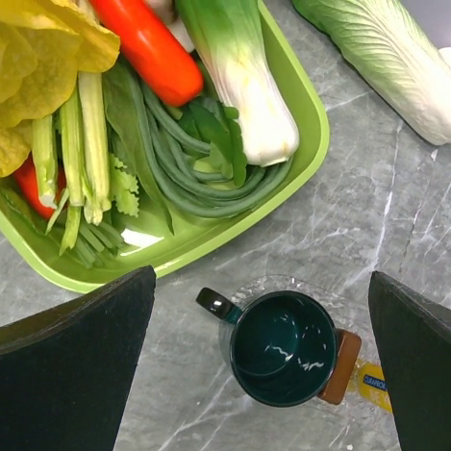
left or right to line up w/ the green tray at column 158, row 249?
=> left
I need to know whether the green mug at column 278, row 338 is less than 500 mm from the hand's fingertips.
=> Yes
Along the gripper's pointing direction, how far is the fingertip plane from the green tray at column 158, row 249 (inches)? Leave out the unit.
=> 5.2
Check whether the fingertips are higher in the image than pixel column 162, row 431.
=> Yes
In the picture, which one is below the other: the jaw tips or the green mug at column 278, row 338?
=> The green mug at column 278, row 338
